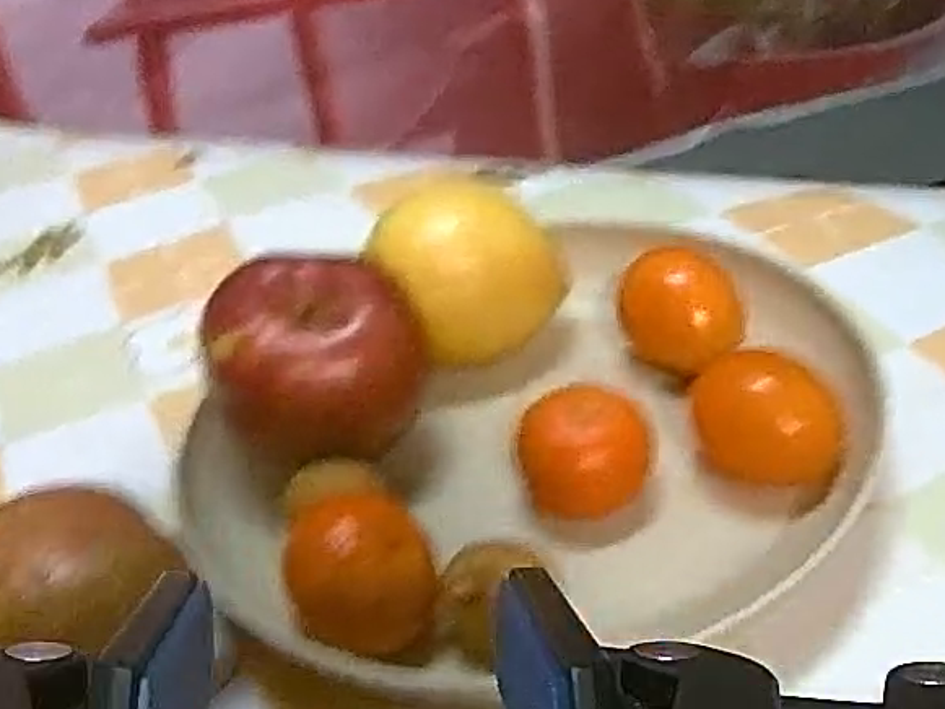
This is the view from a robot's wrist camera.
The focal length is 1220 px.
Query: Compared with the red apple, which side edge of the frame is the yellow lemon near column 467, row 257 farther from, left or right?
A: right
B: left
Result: B
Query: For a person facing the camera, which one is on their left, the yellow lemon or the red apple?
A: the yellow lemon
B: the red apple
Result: A
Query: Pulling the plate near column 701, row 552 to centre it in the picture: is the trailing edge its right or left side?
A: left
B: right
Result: B
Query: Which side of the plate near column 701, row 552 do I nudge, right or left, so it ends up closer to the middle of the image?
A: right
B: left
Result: A
